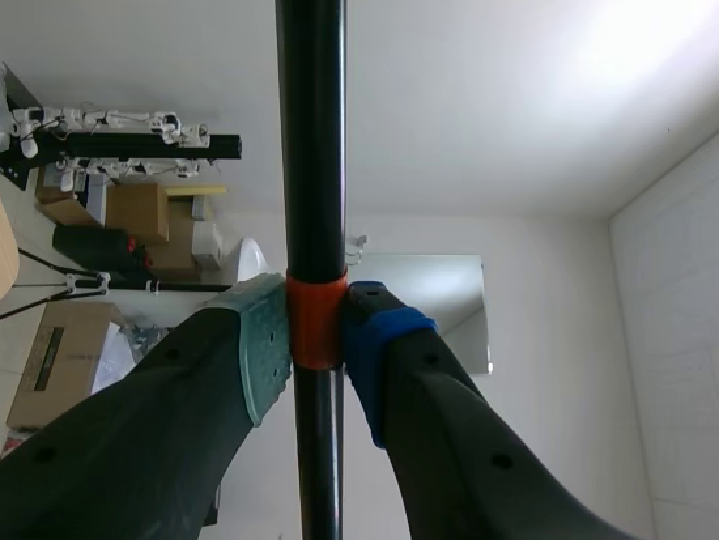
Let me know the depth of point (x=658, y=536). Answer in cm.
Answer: 217.4 cm.
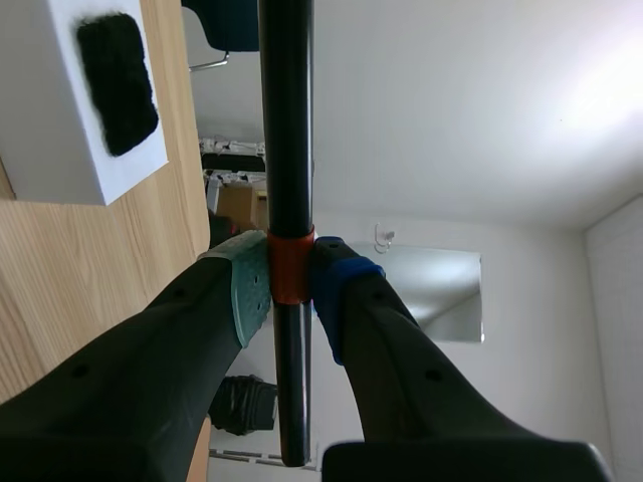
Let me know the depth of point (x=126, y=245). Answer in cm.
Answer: 46.8 cm.
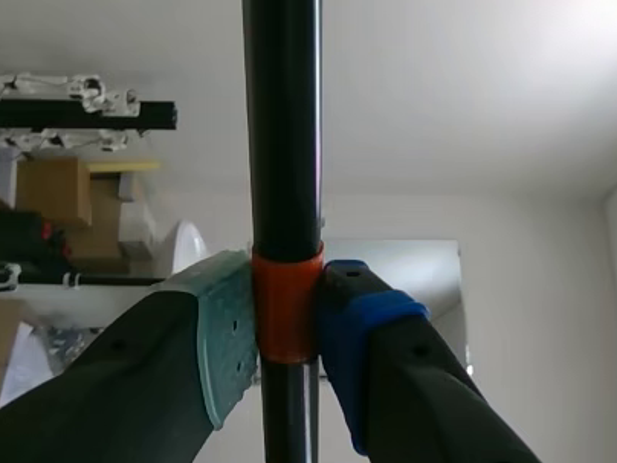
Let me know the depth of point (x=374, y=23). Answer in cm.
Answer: 160.8 cm.
